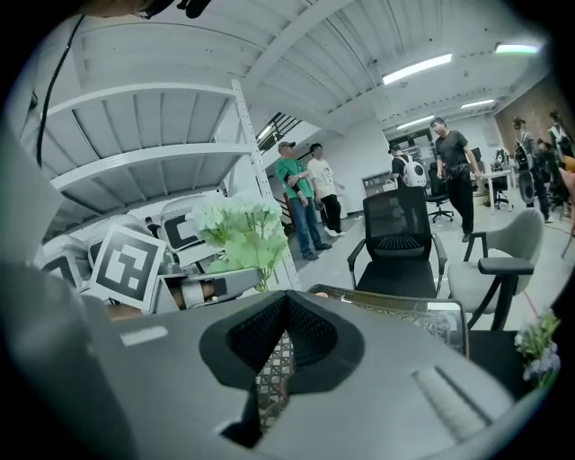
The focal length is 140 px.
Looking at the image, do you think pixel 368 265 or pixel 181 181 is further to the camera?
pixel 368 265

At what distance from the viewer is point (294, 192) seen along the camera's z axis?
1.804 meters

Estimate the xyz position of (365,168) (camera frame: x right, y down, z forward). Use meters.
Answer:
(2.193, -1.627, 3.424)

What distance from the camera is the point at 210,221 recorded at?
16.4cm

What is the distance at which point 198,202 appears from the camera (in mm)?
613

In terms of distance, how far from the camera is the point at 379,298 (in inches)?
16.72

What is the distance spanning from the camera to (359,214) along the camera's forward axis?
3.836 m

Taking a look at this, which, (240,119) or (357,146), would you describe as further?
(357,146)

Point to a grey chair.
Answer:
[503, 260]

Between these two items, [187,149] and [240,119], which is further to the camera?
[240,119]

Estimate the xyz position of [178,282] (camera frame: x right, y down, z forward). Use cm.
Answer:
(-10.8, 5.6, 10.7)

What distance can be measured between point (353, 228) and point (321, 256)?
1.370 m

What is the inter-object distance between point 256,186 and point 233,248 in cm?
106.7

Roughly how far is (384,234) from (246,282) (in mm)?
1106

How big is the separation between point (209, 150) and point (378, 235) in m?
1.225

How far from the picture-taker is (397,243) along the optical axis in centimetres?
86.1

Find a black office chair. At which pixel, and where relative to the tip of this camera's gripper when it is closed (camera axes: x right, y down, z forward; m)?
(401, 241), offset (0.844, 0.065, 0.732)

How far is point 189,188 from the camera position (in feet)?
2.889

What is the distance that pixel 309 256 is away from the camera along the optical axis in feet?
6.198
